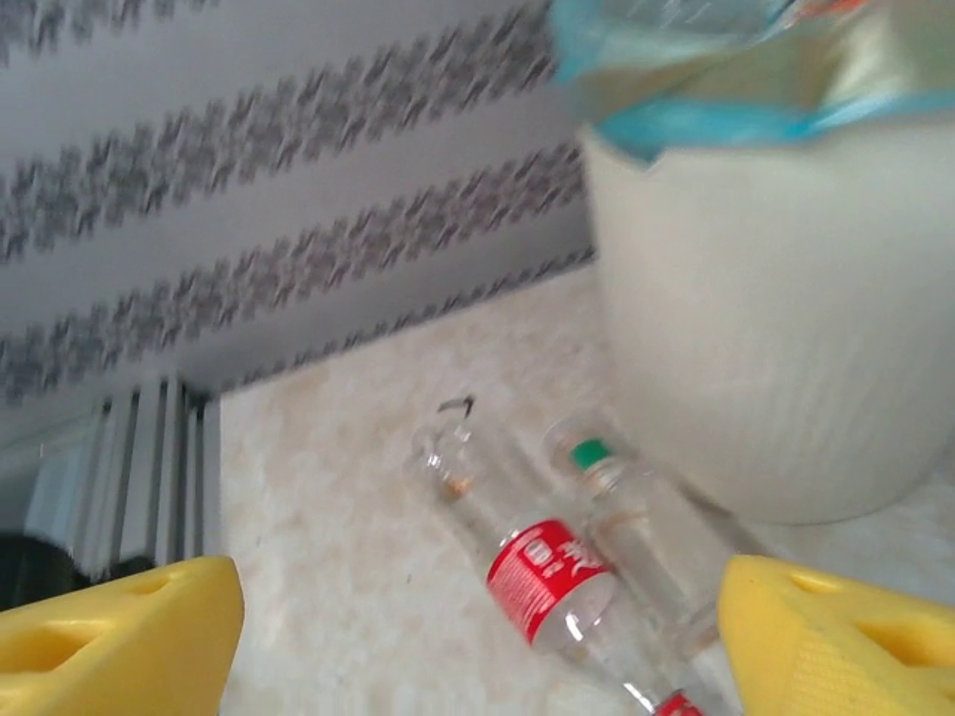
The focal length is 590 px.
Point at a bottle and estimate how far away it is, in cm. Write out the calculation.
Pixel: (564, 600)
Opposite edges: (505, 614), (590, 550)
Apparent size = √((590 − 505)² + (614 − 550)²) = 106 px
Actual size ≈ 6.0 cm
Distance from the camera = focal length × actual size ÷ apparent size = 590 × 6.0 ÷ 106 = 33.4 cm
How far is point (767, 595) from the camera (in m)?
0.080
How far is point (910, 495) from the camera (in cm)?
37.7
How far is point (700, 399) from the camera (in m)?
0.326
